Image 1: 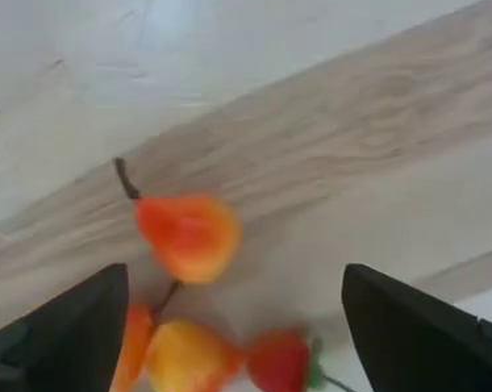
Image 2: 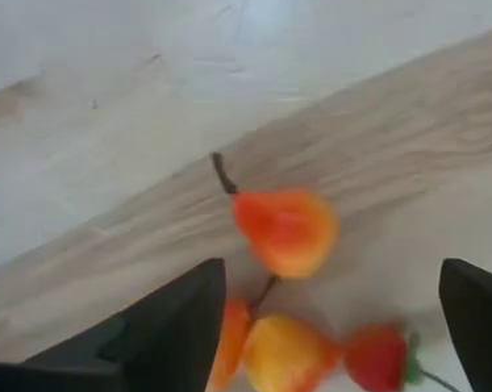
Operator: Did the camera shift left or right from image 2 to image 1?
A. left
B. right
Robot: B.
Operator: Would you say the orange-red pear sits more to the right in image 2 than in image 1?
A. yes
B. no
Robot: A.
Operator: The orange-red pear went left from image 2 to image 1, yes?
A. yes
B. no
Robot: A.
